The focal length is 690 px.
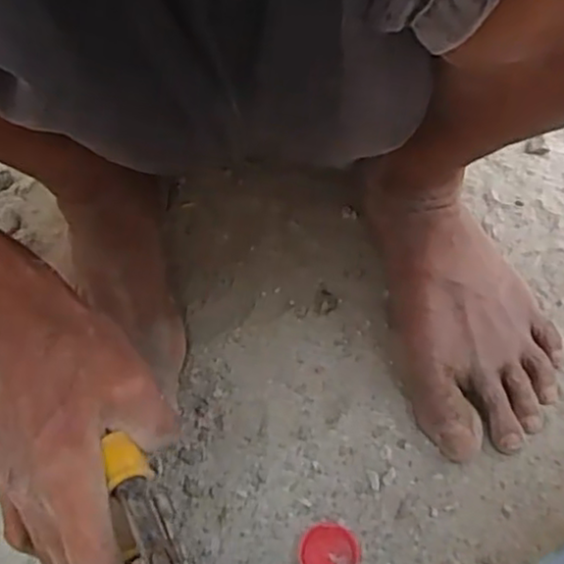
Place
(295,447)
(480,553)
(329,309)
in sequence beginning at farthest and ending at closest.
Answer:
(329,309) → (295,447) → (480,553)

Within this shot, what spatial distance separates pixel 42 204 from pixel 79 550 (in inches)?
12.70

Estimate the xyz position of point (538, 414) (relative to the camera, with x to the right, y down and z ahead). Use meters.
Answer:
(0.147, 0.076, 0.396)

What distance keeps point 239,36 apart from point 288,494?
0.24 m

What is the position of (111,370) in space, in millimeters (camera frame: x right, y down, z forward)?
(-71, 37, 288)

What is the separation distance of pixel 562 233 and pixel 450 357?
0.15 meters

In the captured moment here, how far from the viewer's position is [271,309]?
0.46 m

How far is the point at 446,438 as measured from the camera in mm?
386

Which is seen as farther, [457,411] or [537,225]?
[537,225]

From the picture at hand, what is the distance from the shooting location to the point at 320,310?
45.4 cm

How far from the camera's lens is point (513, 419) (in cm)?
39.0

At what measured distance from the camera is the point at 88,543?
10.49 inches

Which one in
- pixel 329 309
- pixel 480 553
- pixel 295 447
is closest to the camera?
pixel 480 553

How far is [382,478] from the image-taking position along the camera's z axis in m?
0.39

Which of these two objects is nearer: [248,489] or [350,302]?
[248,489]

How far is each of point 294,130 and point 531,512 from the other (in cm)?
23.9

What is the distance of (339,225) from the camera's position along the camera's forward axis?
0.50 m

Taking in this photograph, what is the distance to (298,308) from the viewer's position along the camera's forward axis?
0.46 meters

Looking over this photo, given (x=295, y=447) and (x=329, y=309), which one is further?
(x=329, y=309)

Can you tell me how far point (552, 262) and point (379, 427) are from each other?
0.573 feet

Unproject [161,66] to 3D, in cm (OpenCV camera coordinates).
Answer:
(-5.2, -9.3, 30.0)

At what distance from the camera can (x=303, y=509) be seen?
380 millimetres

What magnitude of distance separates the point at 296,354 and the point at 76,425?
7.32 inches
